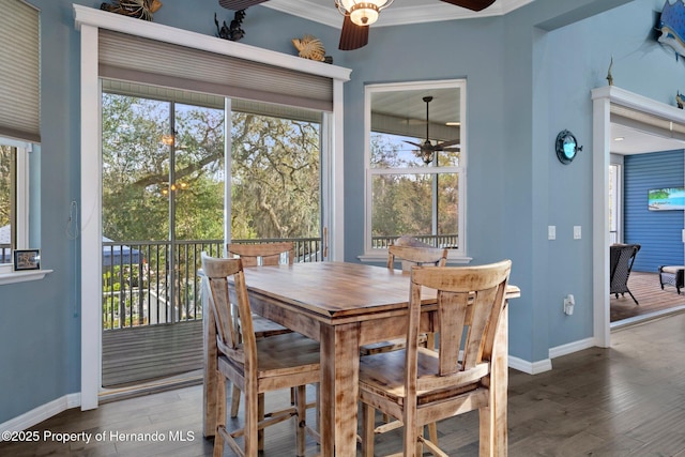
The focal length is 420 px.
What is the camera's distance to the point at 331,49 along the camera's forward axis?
388cm

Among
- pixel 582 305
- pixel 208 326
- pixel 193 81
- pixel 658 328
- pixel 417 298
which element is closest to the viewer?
pixel 417 298

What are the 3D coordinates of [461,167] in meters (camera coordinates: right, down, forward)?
(1.09, -0.56, 3.82)

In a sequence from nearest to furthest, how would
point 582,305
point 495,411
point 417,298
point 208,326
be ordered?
point 417,298
point 495,411
point 208,326
point 582,305

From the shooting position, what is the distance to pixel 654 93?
478 cm

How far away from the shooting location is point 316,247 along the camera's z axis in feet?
13.6

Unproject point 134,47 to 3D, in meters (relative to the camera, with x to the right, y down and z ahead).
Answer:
(-1.44, -1.25, 2.88)

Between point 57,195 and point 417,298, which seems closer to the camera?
point 417,298

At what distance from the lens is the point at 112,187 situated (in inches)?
172

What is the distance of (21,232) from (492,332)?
2.77 meters

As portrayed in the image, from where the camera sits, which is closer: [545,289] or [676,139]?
[545,289]

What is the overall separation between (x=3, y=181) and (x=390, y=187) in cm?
293

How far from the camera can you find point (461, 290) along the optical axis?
4.59 feet

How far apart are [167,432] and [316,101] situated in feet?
9.10

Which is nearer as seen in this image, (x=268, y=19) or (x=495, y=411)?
(x=495, y=411)

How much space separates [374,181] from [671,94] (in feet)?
13.0

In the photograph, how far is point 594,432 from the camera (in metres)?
2.37

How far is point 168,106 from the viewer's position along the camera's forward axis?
15.1 feet

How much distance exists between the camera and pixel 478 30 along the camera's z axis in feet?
12.1

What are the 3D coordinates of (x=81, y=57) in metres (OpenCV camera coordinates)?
(-1.67, -1.10, 2.68)

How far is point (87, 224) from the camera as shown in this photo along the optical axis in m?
2.73

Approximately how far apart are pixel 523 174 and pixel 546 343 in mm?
1417

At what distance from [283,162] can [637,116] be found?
3.85 meters
